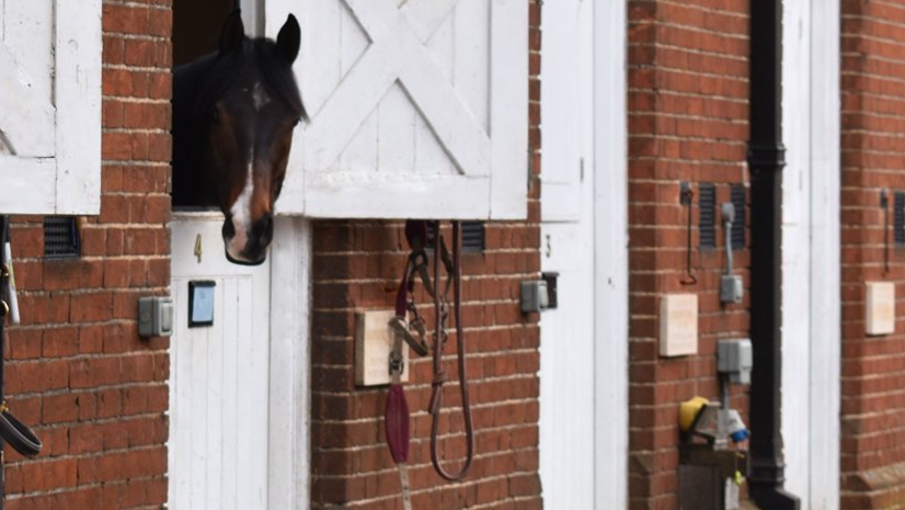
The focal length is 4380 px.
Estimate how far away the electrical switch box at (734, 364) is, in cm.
1936.0
